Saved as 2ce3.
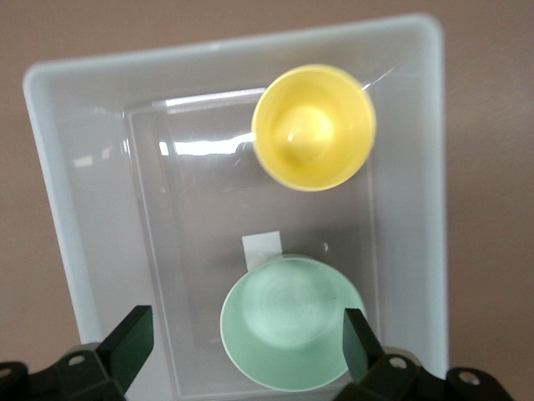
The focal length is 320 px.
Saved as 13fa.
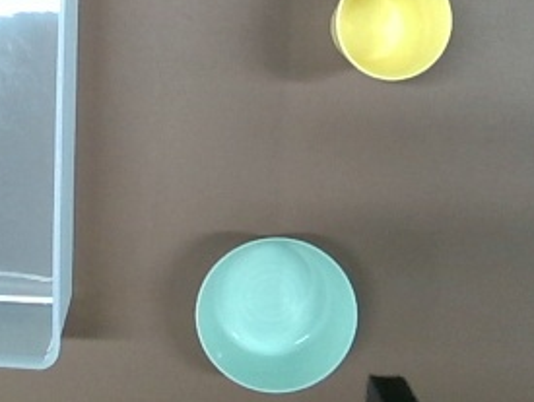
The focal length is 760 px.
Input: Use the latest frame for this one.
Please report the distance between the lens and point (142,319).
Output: 0.611m
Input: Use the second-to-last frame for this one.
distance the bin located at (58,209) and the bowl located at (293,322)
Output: 0.222m
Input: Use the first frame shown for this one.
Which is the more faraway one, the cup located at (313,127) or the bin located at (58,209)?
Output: the cup
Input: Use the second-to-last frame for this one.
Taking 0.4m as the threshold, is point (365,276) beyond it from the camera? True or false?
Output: false
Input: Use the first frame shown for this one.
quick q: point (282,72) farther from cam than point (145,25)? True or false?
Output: false
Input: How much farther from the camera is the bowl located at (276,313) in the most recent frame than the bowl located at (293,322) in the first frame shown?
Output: 0.304m
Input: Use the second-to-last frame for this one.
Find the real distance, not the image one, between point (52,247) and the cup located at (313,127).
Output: 0.272m
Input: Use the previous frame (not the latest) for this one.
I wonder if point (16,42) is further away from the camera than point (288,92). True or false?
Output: true
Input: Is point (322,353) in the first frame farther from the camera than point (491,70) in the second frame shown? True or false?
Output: false
